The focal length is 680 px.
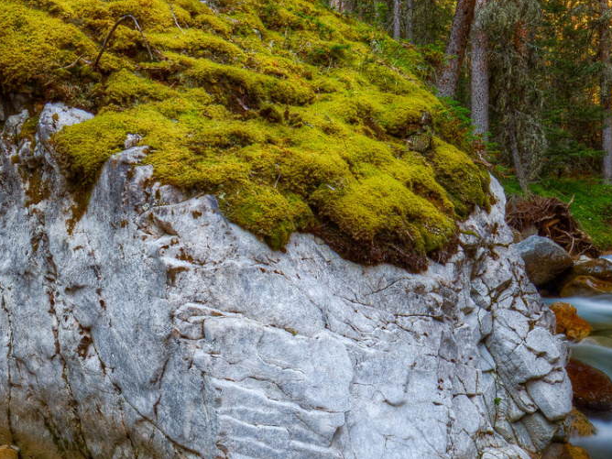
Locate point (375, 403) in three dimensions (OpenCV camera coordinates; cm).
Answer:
(41, 123, 506)

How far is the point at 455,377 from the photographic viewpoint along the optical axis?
19.0 feet

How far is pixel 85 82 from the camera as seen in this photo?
5.81 m

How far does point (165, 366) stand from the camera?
187 inches

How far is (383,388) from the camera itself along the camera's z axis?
514 cm

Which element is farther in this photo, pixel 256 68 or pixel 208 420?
pixel 256 68

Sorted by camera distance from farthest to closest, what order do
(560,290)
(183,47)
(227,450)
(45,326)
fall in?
(560,290) → (183,47) → (45,326) → (227,450)

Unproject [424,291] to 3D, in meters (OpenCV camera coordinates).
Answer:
(0.83, 0.49, 5.74)

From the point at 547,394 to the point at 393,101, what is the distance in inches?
123

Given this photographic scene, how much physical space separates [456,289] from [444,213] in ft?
2.39

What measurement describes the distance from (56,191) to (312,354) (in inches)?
99.2

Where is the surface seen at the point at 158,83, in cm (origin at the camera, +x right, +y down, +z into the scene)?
(-138, -133, 601)

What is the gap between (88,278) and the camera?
203 inches

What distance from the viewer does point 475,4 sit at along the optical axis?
16.9 meters

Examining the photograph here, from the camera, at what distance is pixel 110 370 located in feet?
16.5

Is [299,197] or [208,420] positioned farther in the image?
[299,197]

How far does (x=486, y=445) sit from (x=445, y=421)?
0.54 m

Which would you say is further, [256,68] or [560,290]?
[560,290]

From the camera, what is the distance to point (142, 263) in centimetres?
489

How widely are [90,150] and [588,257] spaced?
13161 millimetres

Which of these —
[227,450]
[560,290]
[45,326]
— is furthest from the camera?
[560,290]

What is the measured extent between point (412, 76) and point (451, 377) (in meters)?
4.05

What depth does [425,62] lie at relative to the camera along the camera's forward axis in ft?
38.9
